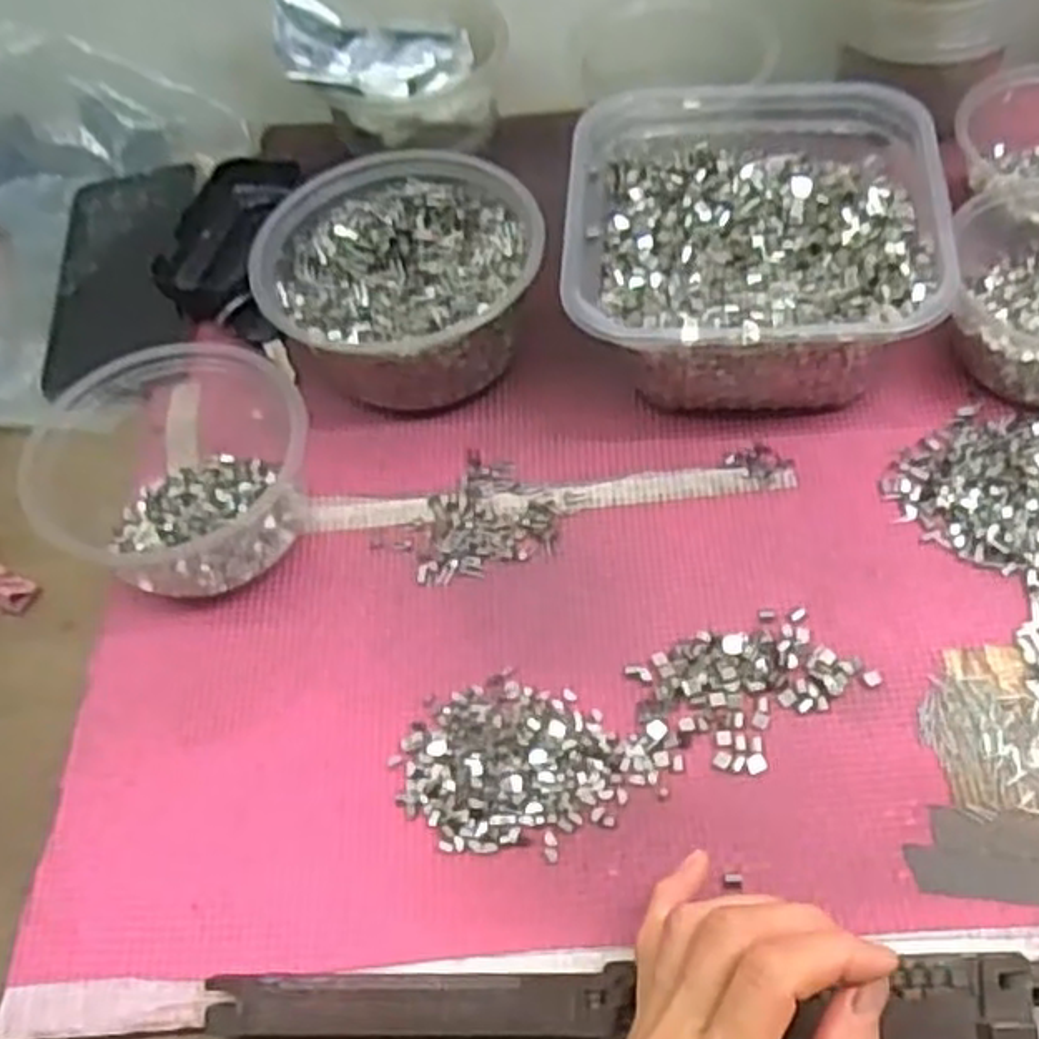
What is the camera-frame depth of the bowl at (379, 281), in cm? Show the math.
Edges: (247, 272), (539, 272)
Real size across the view ≈ 14.6 cm
Apparent size = 539 - 247 = 292 px
Focal length ≈ 1070 px
Depth = focal length · real size / apparent size = 1070 · 14.6 / 292 = 53.5 cm
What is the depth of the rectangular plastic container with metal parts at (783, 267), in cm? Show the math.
Edges: (560, 252), (955, 252)
Real size across the view ≈ 19.5 cm
Apparent size = 955 - 560 = 395 px
Depth = focal length · real size / apparent size = 1070 · 19.5 / 395 = 52.8 cm
